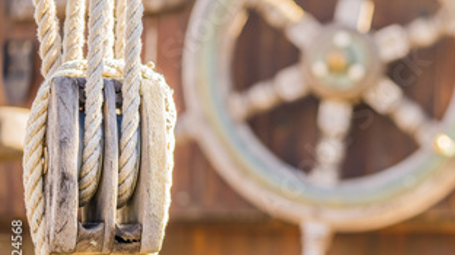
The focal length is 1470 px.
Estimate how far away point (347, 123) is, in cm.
277.9
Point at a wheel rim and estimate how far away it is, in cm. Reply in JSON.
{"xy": [397, 178], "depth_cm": 272.6}
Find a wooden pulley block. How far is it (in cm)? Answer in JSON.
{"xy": [104, 204], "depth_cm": 170.9}
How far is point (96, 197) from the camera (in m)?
1.723
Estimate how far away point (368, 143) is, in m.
2.834
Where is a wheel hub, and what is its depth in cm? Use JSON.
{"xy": [341, 63], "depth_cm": 275.2}
